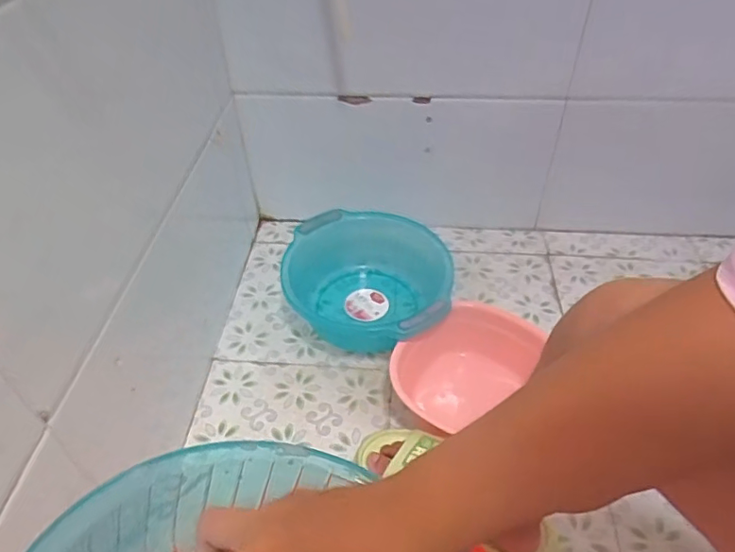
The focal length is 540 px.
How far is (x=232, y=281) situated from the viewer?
109.7 cm

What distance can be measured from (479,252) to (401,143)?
28.2 centimetres

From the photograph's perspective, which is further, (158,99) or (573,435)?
(158,99)

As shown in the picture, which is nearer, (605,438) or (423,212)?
(605,438)

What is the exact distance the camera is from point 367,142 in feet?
3.699

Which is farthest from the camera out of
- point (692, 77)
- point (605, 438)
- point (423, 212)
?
point (423, 212)

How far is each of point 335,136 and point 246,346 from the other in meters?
0.465

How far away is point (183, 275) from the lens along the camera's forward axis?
104.1 cm

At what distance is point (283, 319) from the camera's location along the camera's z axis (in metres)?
1.007

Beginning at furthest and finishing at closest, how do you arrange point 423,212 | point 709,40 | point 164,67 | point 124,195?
point 423,212
point 124,195
point 164,67
point 709,40

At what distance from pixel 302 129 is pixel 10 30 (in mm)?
513

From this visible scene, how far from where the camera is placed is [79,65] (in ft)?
3.108

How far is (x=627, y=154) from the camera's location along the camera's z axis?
3.363 feet

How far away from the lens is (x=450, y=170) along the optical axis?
122.3 centimetres

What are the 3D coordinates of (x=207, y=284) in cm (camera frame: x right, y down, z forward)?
(-31.2, 1.7, 105.7)

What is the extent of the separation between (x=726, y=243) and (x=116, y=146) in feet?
4.136

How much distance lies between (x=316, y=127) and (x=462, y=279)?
1.398 ft

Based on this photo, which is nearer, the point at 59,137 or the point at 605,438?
the point at 605,438

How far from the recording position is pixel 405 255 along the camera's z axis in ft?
3.520

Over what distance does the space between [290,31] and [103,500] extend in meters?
1.038

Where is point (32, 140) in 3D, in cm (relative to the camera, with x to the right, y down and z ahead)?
(-61.7, -25.0, 99.9)

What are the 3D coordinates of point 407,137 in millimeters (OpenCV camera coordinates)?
(82, -284, 1113)

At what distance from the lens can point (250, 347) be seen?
3.163 ft
